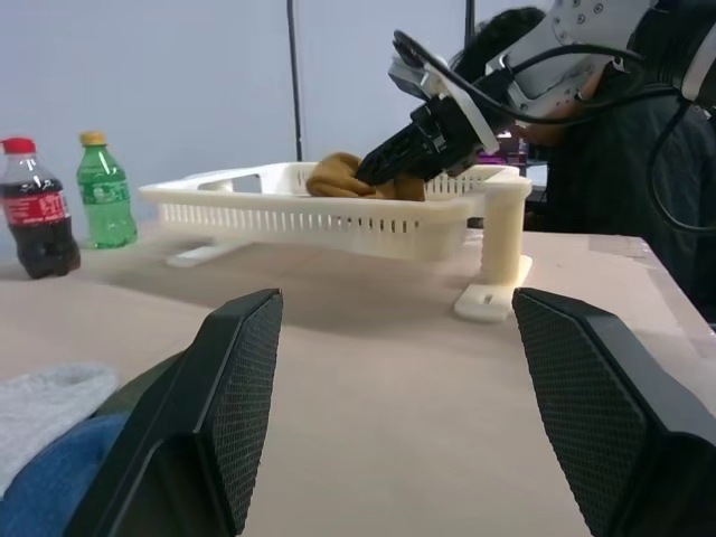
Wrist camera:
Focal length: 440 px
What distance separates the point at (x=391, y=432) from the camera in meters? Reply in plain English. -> The photo places the point at (x=391, y=432) at a depth of 0.226 m.
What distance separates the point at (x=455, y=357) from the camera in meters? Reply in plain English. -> The photo places the point at (x=455, y=357) at a depth of 0.302 m.
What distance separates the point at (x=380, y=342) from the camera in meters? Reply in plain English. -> The photo places the point at (x=380, y=342) at a depth of 0.328 m.
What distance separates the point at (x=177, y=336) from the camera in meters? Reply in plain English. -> The photo places the point at (x=177, y=336) at a depth of 0.348 m.
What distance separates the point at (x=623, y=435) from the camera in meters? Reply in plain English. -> The photo places the point at (x=623, y=435) at a depth of 0.062 m.
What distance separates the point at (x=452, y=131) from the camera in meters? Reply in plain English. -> The photo places the point at (x=452, y=131) at a depth of 0.345 m.
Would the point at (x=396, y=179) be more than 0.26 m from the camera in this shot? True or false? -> True
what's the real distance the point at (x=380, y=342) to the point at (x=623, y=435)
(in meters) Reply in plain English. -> Measured point to point, the point at (x=380, y=342) and the point at (x=623, y=435) are 0.268 m apart.
